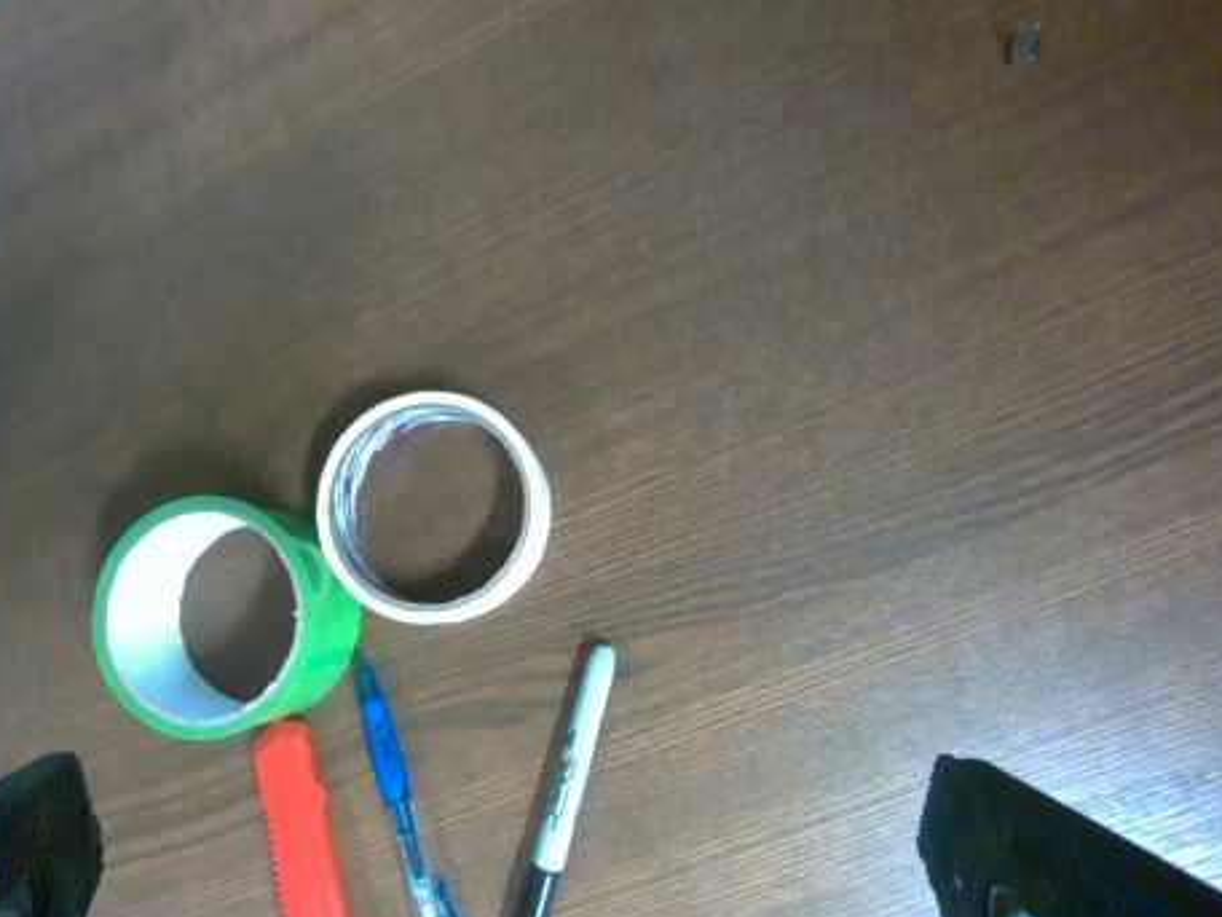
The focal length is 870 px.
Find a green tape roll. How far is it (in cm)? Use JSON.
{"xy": [159, 685], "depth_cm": 33.8}
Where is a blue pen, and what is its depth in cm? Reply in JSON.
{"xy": [427, 888], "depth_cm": 33.9}
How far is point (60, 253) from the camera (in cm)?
40.9
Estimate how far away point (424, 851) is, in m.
0.345
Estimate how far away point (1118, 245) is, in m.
0.329
